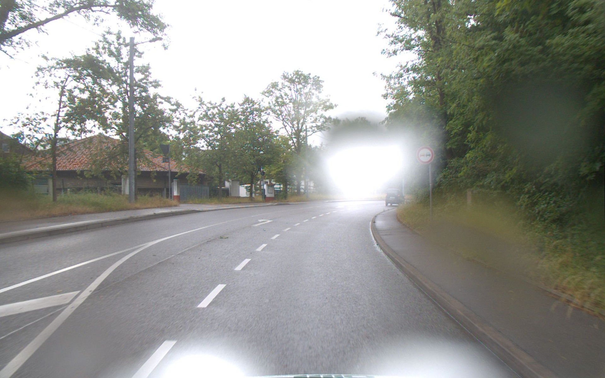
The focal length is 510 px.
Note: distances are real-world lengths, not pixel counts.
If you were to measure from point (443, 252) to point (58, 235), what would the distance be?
10346 millimetres

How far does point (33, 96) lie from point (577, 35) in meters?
21.3

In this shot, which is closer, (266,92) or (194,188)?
(194,188)

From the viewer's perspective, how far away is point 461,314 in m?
6.20

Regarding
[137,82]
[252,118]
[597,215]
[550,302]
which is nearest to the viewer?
[550,302]

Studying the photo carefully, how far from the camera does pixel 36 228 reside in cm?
1449

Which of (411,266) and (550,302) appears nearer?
(550,302)

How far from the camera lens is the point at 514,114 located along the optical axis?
33.9 ft

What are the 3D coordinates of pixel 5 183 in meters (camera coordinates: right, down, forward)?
(-12.04, -0.09, 20.31)

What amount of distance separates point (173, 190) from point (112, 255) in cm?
2942

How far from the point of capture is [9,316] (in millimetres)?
5951

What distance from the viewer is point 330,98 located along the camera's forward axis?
69711 mm

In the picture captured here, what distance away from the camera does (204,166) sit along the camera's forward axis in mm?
39467

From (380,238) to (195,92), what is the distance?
30.0 m

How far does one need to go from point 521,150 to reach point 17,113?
20.4 meters

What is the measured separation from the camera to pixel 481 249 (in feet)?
32.6

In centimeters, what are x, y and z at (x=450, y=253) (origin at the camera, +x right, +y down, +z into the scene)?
(309, 139, 1102)

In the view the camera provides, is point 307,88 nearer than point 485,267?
No

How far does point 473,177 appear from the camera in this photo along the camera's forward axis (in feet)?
57.4

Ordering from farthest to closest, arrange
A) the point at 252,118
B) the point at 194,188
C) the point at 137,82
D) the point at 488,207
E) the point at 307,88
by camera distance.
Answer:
the point at 307,88
the point at 252,118
the point at 194,188
the point at 137,82
the point at 488,207

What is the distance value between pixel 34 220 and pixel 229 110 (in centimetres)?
2483

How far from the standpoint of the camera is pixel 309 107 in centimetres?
6366

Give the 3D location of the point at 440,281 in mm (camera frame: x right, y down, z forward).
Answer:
(2089, 1428, 7973)
